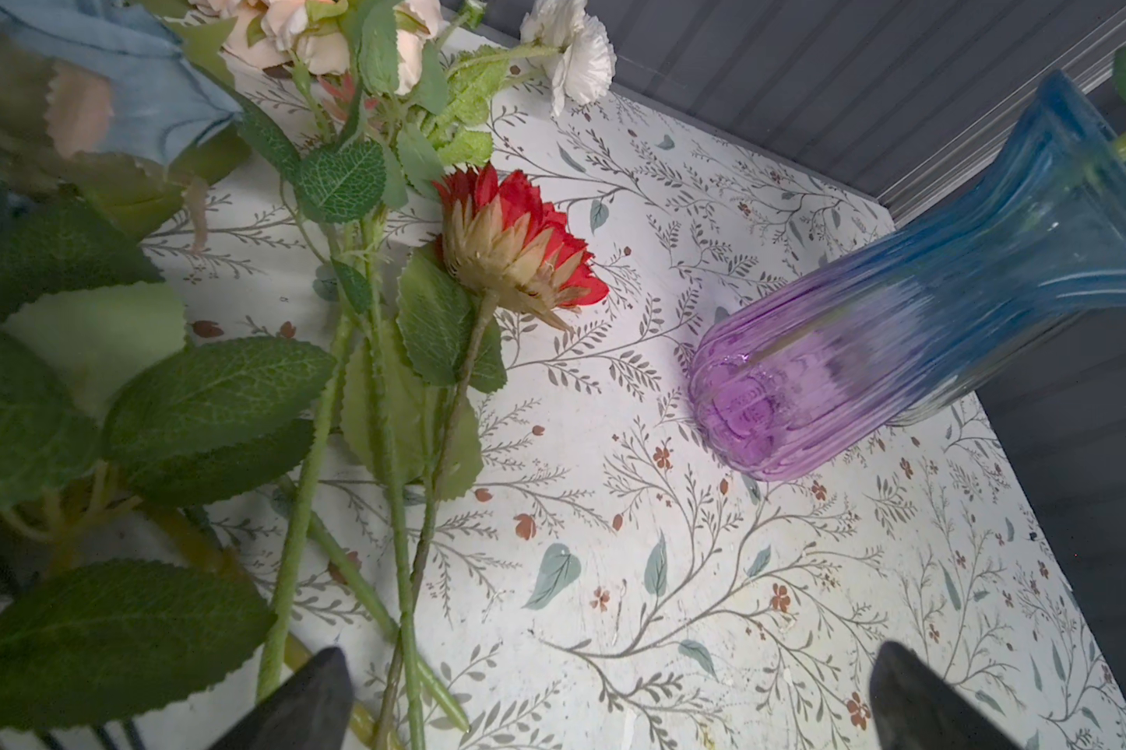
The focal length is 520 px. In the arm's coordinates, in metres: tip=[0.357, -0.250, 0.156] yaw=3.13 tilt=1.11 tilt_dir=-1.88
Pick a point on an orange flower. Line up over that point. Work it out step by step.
Orange flower: at (511, 252)
Spot straight below the gripper: (420, 704)
Gap right in the image ≈ -0.001 m
Gap up in the image ≈ 0.164 m
Image right, in the arm's axes = (cos(yaw), sin(yaw)) = (cos(3.13), sin(3.13)) = (-1.000, 0.012)
Image up, in the arm's axes = (-sin(yaw), cos(yaw)) = (-0.012, -1.000)
Move = gap right * image right + gap up * image up = -0.001 * (-1.000, 0.012) + 0.164 * (-0.012, -1.000) = (-0.001, -0.164) m
New position = tip + move = (0.357, -0.250) + (-0.001, -0.164) = (0.356, -0.414) m
Distance to move = sqrt((-0.001)^2 + (-0.164)^2) = 0.164 m
Already lined up (within 0.02 m)? 0.164 >= 0.02, so no
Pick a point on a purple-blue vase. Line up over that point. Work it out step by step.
Purple-blue vase: at (859, 349)
Spot straight below the gripper: (420, 704)
Gap right in the image ≈ 0.160 m
Gap up in the image ≈ 0.139 m
Image right, in the arm's axes = (cos(yaw), sin(yaw)) = (cos(3.13), sin(3.13)) = (-1.000, 0.012)
Image up, in the arm's axes = (-sin(yaw), cos(yaw)) = (-0.012, -1.000)
Move = gap right * image right + gap up * image up = 0.160 * (-1.000, 0.012) + 0.139 * (-0.012, -1.000) = (-0.162, -0.137) m
New position = tip + move = (0.357, -0.250) + (-0.162, -0.137) = (0.195, -0.387) m
Distance to move = sqrt((-0.162)^2 + (-0.137)^2) = 0.212 m
Already lined up (within 0.02 m)? 0.212 >= 0.02, so no
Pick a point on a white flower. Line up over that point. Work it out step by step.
White flower: at (557, 26)
Spot straight below the gripper: (420, 704)
Gap right in the image ≈ 0.011 m
Gap up in the image ≈ 0.361 m
Image right, in the arm's axes = (cos(yaw), sin(yaw)) = (cos(3.13), sin(3.13)) = (-1.000, 0.012)
Image up, in the arm's axes = (-sin(yaw), cos(yaw)) = (-0.012, -1.000)
Move = gap right * image right + gap up * image up = 0.011 * (-1.000, 0.012) + 0.361 * (-0.012, -1.000) = (-0.015, -0.361) m
New position = tip + move = (0.357, -0.250) + (-0.015, -0.361) = (0.342, -0.611) m
Distance to move = sqrt((-0.015)^2 + (-0.361)^2) = 0.361 m
Already lined up (within 0.02 m)? 0.361 >= 0.02, so no
